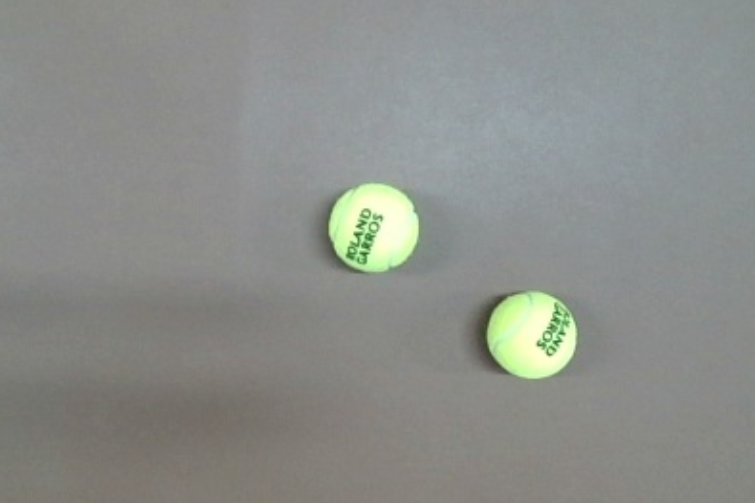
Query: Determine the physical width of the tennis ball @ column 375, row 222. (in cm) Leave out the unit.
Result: 6.6
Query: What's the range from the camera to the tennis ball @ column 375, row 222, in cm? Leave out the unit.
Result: 54.2
